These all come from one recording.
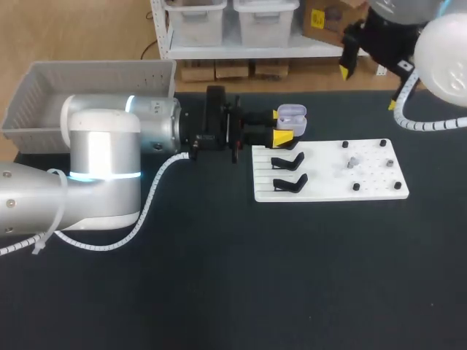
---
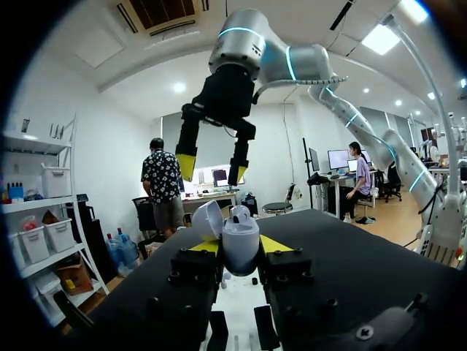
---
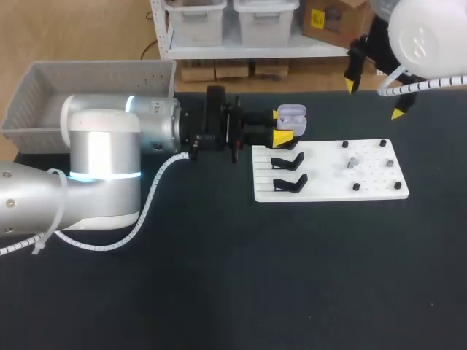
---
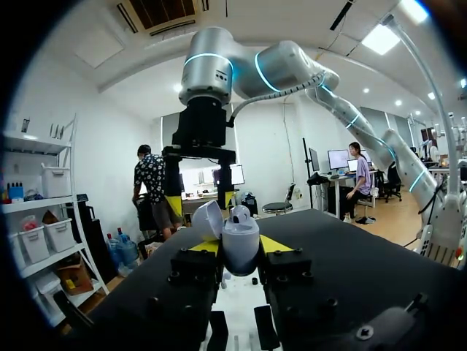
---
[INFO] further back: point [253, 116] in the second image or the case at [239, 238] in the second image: Point [253, 116] in the second image
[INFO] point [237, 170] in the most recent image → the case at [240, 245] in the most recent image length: 8.7 feet
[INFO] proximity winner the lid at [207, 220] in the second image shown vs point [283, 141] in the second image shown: The lid at [207, 220] in the second image shown
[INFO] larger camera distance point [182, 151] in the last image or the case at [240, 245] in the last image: Point [182, 151] in the last image
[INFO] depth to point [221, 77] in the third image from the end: 0.7 feet
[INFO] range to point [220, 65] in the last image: 0.7 feet
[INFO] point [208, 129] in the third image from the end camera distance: 9.6 feet
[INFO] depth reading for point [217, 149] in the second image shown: 9.6 feet
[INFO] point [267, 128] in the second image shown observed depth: 9.7 feet
